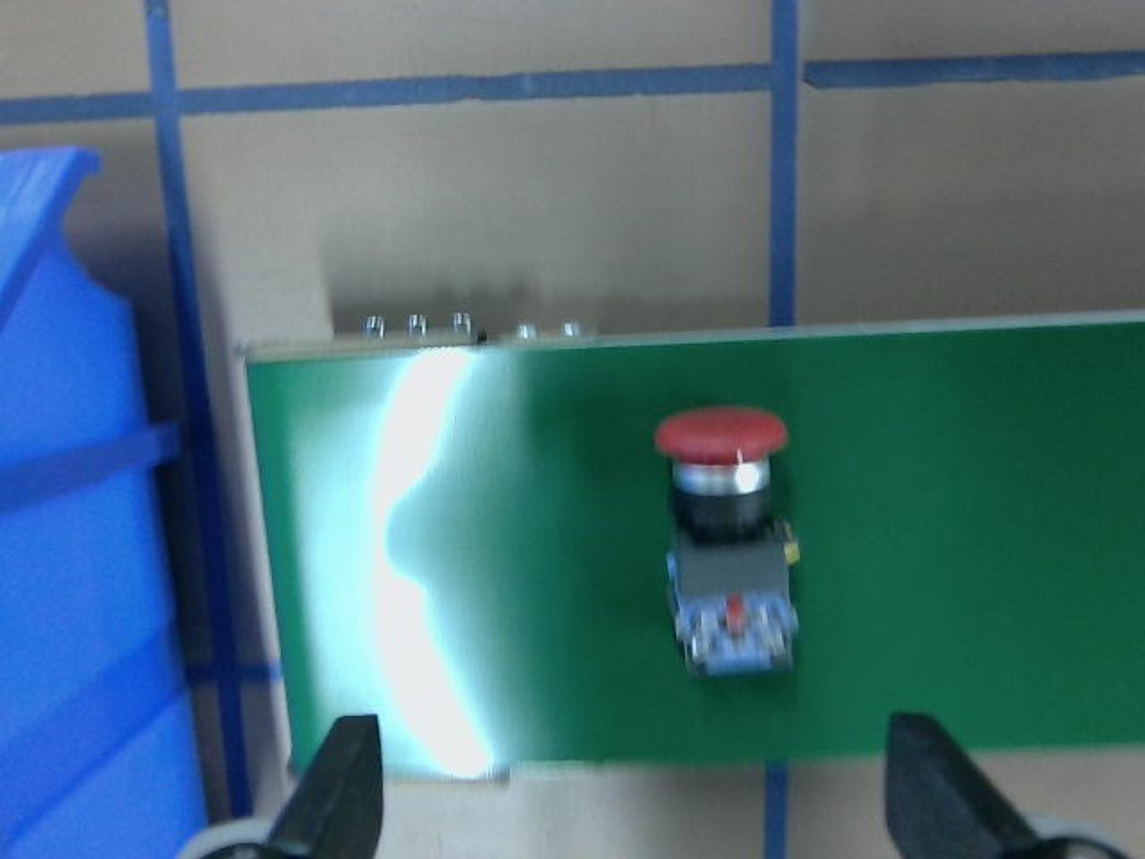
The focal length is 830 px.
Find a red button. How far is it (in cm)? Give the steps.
Location: (729, 433)
Edge pixels: (655, 435), (786, 435)
Size in the image = 786 - 655 = 131 px
Physical size ≈ 4.2 cm
Distance from the camera = focal length * physical size / size in the image = 830 * 4.2 / 131 = 26.6 cm
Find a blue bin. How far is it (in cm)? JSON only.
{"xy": [97, 734], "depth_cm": 29.2}
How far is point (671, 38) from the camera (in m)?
0.316
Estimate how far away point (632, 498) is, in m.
0.278
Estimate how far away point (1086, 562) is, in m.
0.279
